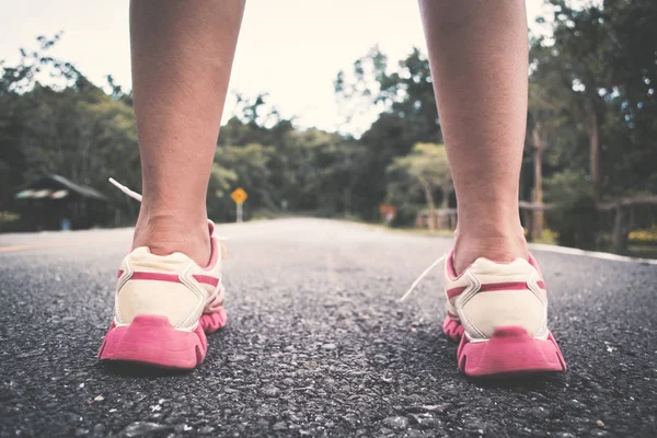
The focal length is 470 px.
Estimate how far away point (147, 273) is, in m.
0.370
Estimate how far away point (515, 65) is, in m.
0.403
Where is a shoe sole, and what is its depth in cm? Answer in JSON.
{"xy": [160, 342], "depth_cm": 34.4}
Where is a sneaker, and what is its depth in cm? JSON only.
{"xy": [164, 308], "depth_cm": 36.0}
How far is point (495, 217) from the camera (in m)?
0.400
